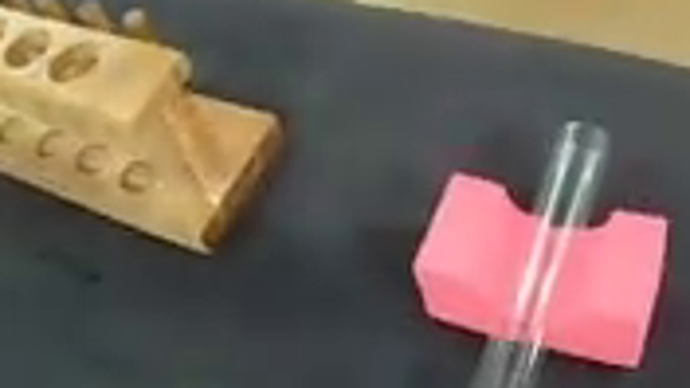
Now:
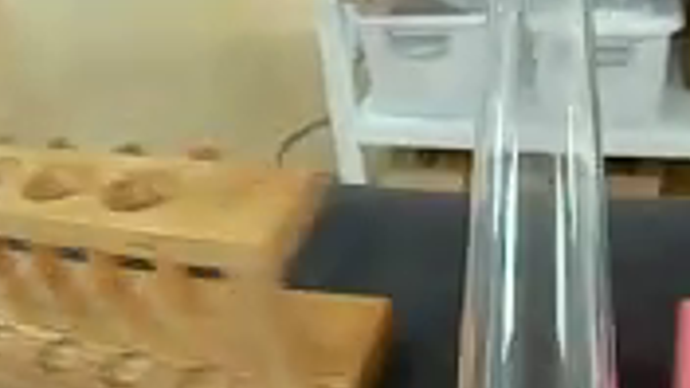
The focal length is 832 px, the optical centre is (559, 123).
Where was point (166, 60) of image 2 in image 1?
out of view
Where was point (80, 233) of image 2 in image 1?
[34, 93]
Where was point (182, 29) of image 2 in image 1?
out of view
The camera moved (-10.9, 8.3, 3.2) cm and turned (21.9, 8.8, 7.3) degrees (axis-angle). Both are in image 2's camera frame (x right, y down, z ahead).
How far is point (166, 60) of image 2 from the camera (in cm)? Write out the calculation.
Same point in image 1: out of view, so can't triangulate
Estimated depth ≈ 238.1 cm
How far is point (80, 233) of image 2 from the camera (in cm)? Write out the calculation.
Same point in image 1: (34, 93)
Lens distortion: too large to triangulate
Estimated depth ≈ 18.2 cm
